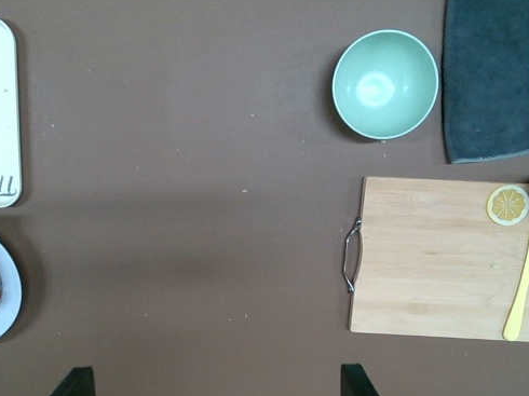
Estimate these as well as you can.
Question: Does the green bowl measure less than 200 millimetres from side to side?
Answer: Yes.

